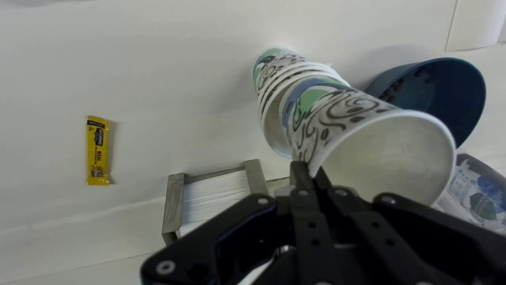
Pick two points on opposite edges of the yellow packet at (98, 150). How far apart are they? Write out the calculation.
True size ≈ 2.6 cm
Opposite edges: (87, 150), (107, 150)
Size in the image = 107 - 87 = 20 px
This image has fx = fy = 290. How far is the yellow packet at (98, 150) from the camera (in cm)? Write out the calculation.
Distance = focal length × true size / size in the image = 290 × 2.6 / 20 = 37.7 cm
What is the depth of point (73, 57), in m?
0.33
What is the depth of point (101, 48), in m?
0.33
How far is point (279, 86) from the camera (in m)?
0.24
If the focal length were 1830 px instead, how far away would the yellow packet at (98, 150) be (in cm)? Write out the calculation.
Distance = focal length × true size / size in the image = 1830 × 2.6 / 20 = 237.9 cm
